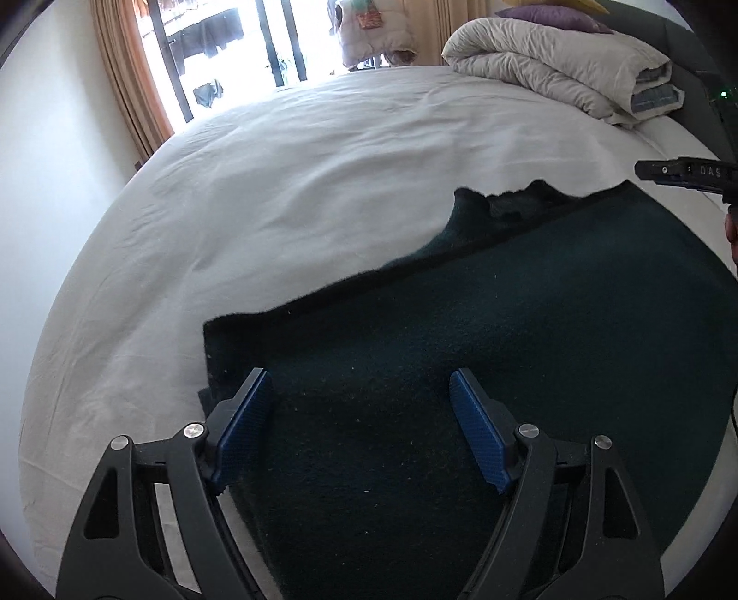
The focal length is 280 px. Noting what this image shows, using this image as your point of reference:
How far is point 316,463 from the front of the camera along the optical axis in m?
0.112

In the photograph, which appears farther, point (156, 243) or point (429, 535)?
point (156, 243)

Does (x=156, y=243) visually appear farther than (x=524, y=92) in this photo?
No

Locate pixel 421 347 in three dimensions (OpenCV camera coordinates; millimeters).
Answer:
(31, 27, 146)

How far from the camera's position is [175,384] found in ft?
0.544

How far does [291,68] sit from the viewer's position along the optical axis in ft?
5.864

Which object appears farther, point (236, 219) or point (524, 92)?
point (524, 92)

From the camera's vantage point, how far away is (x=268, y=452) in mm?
115

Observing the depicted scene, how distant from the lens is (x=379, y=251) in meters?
0.231

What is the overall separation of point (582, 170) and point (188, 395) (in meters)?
0.562

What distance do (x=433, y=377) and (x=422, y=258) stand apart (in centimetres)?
8.3

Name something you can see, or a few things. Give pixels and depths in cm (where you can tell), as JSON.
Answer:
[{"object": "dark green fleece garment", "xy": [485, 323], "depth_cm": 14.9}, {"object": "rolled beige duvet", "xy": [553, 60]}, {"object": "white bed sheet", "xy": [286, 194], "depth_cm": 31.0}]

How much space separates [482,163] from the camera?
32.3 centimetres

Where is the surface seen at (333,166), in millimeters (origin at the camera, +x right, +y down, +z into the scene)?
(-38, -171, 345)

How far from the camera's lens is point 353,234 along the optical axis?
24.9 cm

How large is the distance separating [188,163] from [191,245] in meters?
0.354

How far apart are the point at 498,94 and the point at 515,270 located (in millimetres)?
802

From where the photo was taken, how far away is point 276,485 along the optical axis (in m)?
0.105
